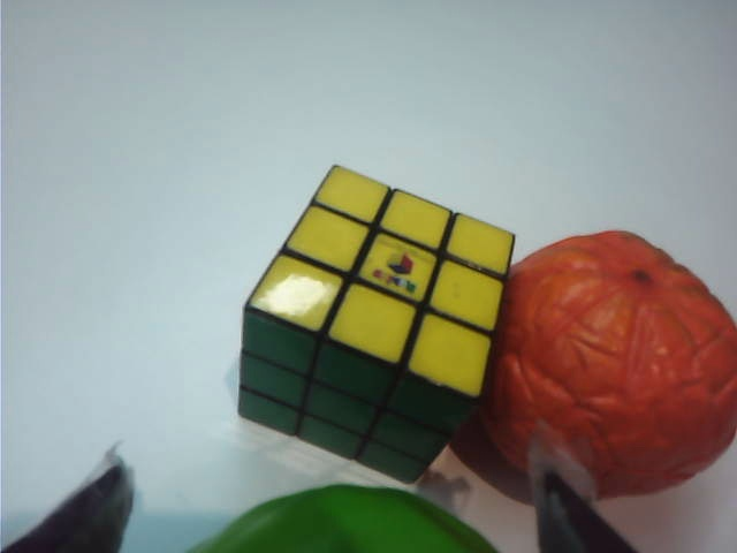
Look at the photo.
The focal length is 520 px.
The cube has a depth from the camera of 12.0 cm.
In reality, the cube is 5.4 cm wide.
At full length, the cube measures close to 7.8 cm.
